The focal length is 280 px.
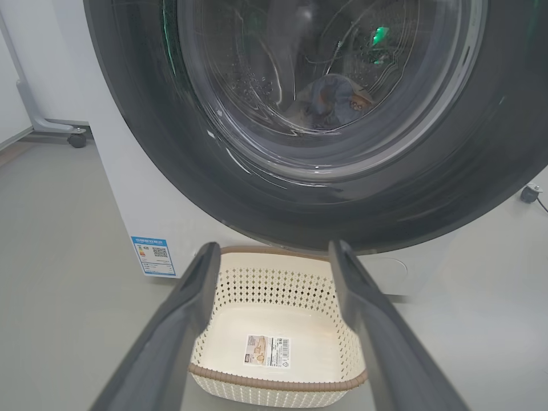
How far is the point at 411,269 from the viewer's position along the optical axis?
20.19 inches

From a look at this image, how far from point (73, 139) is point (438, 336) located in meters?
1.27

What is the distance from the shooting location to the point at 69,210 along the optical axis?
0.75 metres

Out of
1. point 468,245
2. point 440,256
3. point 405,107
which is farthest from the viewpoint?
point 468,245

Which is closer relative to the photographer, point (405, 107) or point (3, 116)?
point (405, 107)

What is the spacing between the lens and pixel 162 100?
0.33 meters

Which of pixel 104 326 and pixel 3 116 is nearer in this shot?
pixel 104 326

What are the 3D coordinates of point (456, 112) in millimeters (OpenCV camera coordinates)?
(208, -106, 320)

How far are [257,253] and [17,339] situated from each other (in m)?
0.46

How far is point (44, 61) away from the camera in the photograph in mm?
888

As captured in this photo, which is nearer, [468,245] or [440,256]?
[440,256]

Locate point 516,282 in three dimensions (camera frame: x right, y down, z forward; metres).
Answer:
(0.593, 0.188, 0.659)

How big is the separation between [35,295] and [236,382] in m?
0.50

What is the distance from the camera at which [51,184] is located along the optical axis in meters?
0.85

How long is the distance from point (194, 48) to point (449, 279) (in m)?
0.70

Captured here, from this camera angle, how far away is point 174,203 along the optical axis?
443mm

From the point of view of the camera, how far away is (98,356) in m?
0.45

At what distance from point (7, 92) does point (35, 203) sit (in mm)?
443

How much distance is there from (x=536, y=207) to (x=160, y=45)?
1.24 m

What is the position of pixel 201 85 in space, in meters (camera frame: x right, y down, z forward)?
(-0.091, -0.151, 0.355)

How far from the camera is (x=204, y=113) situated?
362 millimetres

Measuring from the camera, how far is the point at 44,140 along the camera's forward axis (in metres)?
1.05

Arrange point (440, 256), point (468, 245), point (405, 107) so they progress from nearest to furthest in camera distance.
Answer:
1. point (405, 107)
2. point (440, 256)
3. point (468, 245)
